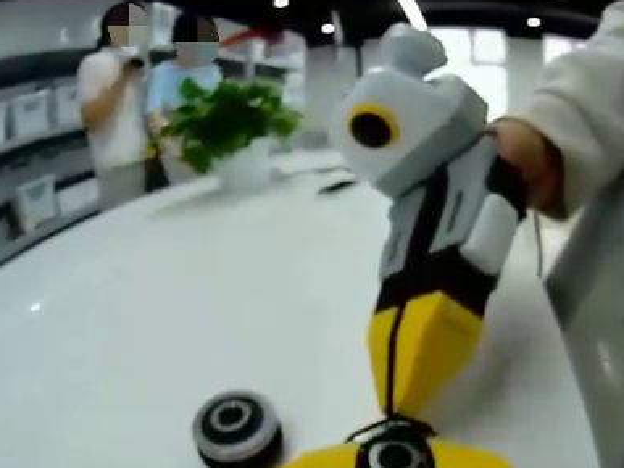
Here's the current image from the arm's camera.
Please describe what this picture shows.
A hand holds a grey, black and yellow device over a white table, with a round black and silver object nearby and two people standing beyond a green plant.
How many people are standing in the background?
Two people.
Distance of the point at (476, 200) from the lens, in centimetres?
12.9
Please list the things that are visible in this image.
A white table, a potted green plant, a grey, black and yellow device, a hand, a round black and silver object, two people, and shelves holding containers.
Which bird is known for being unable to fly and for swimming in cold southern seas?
The penguin.
